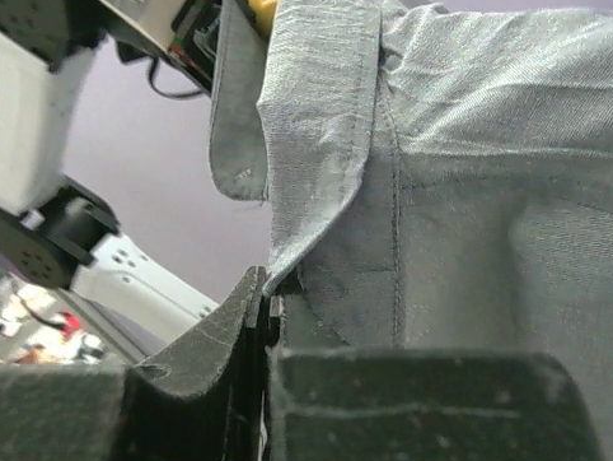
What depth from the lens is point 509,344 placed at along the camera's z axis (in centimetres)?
14.3

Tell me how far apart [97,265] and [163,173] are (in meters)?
0.30

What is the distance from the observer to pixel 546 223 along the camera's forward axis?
5.11 inches

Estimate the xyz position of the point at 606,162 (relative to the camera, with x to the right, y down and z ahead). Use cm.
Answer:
(7.1, -1.6, 11.9)

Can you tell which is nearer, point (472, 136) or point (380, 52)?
point (472, 136)

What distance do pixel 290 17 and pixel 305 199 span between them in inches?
2.48

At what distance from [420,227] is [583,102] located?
0.161ft

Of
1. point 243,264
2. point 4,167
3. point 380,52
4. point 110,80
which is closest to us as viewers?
point 380,52

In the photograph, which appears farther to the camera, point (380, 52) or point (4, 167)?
point (4, 167)

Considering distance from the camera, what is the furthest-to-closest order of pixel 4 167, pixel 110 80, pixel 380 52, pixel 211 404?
pixel 110 80 > pixel 4 167 > pixel 380 52 > pixel 211 404

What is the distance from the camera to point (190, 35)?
224 millimetres

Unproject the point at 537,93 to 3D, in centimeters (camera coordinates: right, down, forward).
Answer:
(5.6, -3.3, 12.1)

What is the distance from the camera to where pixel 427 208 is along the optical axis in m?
0.14

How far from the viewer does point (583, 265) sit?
0.13 metres

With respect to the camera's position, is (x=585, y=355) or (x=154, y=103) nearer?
(x=585, y=355)

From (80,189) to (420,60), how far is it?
443mm

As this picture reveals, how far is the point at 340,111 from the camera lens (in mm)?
138

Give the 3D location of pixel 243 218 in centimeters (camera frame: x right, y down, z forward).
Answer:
(-10.1, -2.0, 79.5)

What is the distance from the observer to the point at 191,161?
75.5cm

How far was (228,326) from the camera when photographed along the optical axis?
0.10m

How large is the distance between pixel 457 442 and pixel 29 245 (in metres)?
0.50

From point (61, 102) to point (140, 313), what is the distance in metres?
0.21

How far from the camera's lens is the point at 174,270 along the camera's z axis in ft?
2.67
